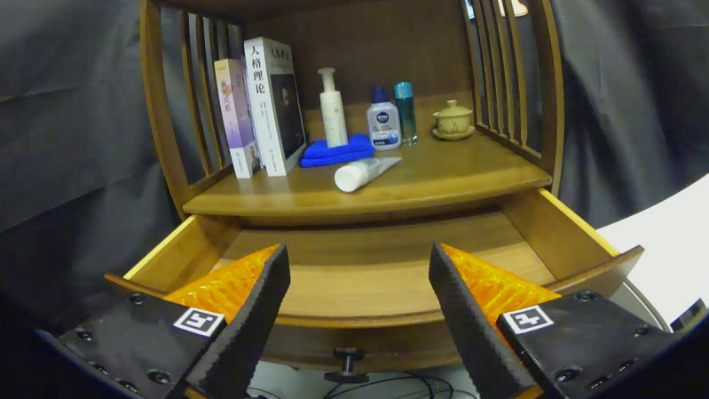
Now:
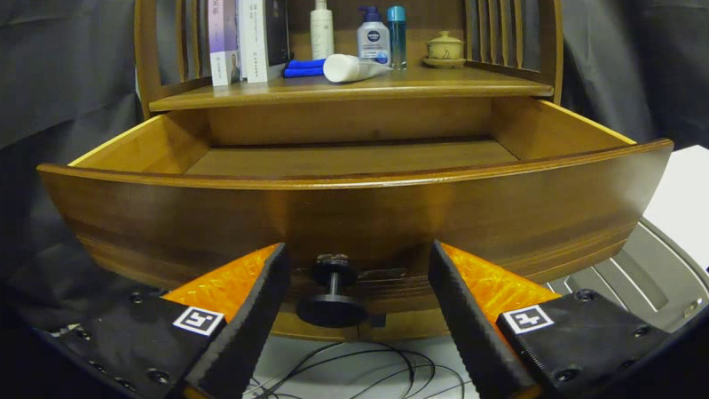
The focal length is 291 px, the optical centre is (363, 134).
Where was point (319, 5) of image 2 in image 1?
[328, 87]
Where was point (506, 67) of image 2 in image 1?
[511, 143]
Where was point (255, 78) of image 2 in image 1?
[274, 172]
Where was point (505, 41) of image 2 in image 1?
[510, 109]
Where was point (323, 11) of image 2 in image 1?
[332, 94]
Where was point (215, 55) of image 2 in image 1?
[234, 151]
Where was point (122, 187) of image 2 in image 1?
hidden
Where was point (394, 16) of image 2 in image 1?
[401, 93]
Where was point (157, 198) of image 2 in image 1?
hidden
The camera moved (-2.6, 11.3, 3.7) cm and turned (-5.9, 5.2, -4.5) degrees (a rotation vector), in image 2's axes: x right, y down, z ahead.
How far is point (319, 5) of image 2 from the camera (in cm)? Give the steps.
Same point in image 1: (328, 87)
Lens distortion: too large to triangulate
Estimated depth ≈ 51.1 cm
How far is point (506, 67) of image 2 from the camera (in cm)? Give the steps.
Same point in image 1: (511, 143)
Lens distortion: too large to triangulate
Estimated depth ≈ 43.2 cm
